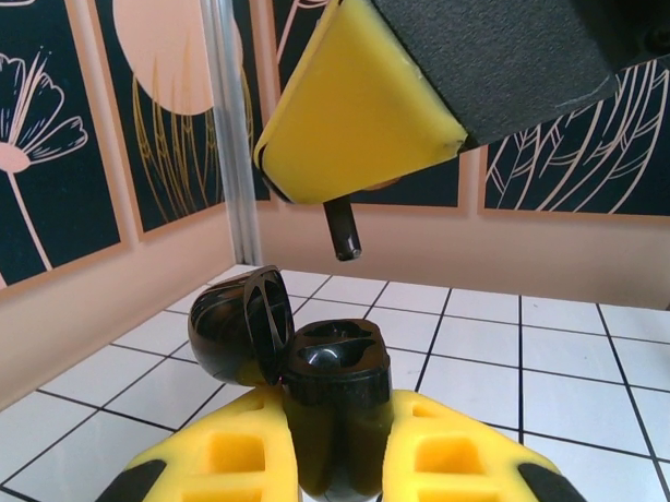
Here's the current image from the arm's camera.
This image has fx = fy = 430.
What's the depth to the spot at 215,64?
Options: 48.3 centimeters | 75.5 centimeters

75.5 centimeters

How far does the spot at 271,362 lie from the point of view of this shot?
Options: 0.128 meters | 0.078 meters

0.078 meters

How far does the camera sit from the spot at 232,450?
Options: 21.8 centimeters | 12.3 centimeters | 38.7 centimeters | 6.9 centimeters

6.9 centimeters

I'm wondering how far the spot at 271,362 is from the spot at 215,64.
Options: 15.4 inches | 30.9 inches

30.9 inches

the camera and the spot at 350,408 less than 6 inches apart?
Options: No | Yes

Yes

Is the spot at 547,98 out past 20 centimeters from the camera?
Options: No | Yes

No

